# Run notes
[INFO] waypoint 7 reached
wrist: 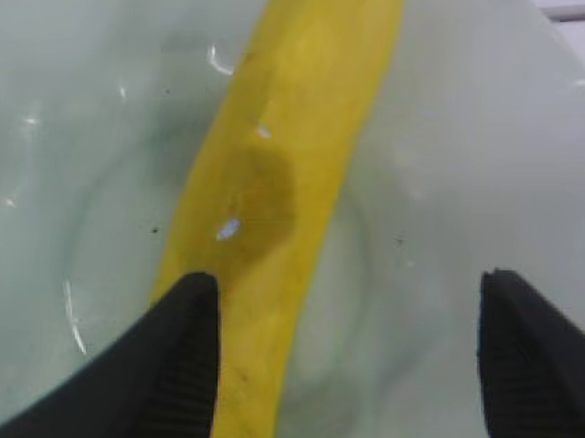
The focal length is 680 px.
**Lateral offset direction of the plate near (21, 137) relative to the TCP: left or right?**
left

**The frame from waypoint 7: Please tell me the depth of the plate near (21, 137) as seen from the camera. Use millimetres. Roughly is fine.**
187 mm

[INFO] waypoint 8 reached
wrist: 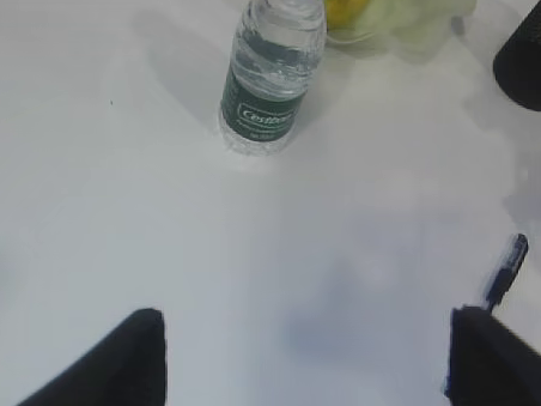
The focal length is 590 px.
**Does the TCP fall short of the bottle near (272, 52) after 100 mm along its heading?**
yes

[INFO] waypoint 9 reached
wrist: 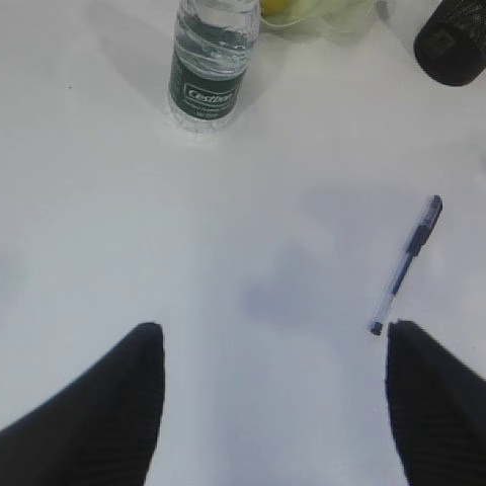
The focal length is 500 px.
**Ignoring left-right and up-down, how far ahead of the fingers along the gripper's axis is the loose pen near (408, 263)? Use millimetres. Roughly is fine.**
299 mm

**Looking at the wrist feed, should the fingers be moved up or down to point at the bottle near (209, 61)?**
up

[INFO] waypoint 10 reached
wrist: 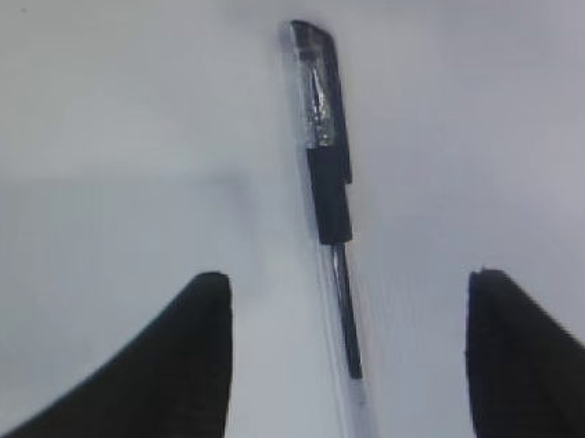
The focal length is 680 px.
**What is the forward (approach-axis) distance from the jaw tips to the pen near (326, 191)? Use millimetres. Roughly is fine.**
80 mm

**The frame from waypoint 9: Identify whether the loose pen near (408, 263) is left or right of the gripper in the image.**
right

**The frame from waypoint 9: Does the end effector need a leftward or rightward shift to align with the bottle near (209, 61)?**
left

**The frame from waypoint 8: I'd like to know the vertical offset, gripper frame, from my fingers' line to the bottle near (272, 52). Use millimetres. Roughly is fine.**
25 mm up

